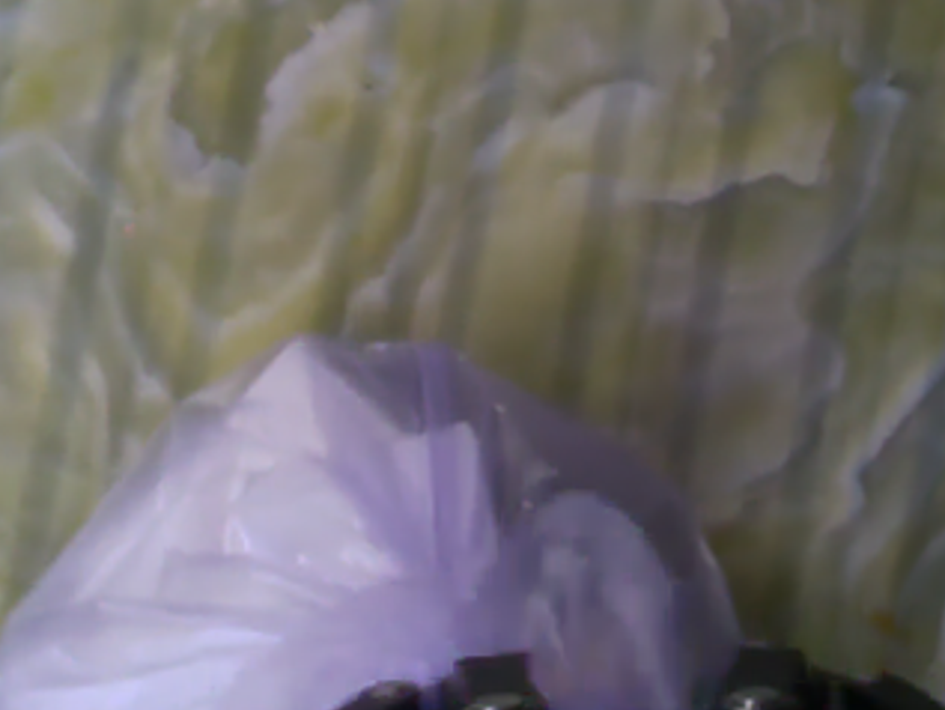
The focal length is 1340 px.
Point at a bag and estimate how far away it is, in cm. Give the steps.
Pixel: (368, 523)
Edges: (0, 639), (668, 487)
Size in the image = sqrt((668 - 0)^2 + (639 - 487)^2) = 685 px
Real size: about 19.3 cm
Depth = focal length * real size / size in the image = 1340 * 19.3 / 685 = 37.8 cm
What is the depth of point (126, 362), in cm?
43.6
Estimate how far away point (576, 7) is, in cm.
44.3
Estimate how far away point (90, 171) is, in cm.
43.8
